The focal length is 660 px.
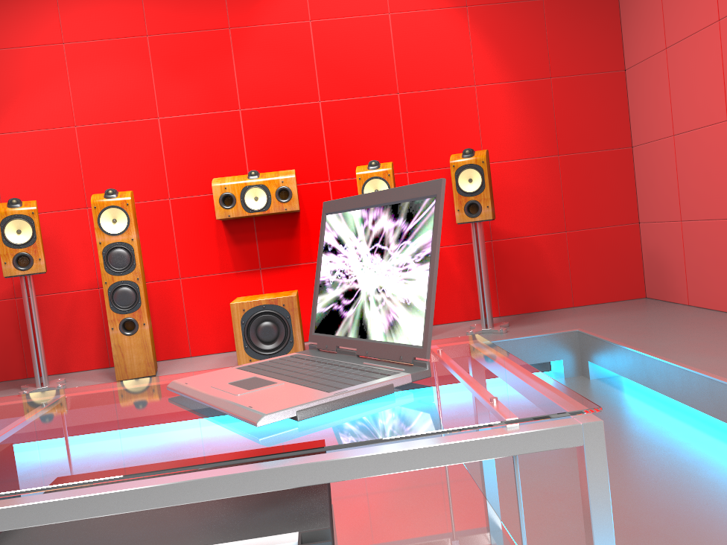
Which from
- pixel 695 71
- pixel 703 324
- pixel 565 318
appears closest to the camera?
pixel 703 324

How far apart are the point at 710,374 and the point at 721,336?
2.30ft

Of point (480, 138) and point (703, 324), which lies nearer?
point (703, 324)

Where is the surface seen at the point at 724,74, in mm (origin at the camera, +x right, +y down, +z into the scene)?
(1814, -998, 3303)

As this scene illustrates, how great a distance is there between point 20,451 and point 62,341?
3.59 m

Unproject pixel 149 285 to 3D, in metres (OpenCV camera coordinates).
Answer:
(-1.33, 0.08, 4.13)

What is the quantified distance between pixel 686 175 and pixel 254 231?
8.45 feet

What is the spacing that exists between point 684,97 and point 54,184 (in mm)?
3725

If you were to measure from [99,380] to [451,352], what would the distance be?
3113 millimetres

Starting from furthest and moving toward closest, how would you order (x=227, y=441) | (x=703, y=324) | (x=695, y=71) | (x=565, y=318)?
(x=565, y=318)
(x=695, y=71)
(x=703, y=324)
(x=227, y=441)

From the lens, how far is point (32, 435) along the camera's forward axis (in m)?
0.90

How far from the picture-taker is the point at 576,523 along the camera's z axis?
6.27 ft

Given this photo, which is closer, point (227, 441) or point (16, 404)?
point (227, 441)

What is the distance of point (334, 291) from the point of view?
1160 millimetres

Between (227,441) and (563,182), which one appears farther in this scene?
(563,182)

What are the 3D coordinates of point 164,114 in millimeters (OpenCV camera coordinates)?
(-1223, -975, 4081)

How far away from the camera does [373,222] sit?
1089mm

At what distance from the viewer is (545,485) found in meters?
2.20

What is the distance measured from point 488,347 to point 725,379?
1580 millimetres

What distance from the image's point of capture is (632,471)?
223 centimetres

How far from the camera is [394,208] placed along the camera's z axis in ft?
3.43

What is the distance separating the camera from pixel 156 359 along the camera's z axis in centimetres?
416

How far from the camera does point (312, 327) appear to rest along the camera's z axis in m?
1.20
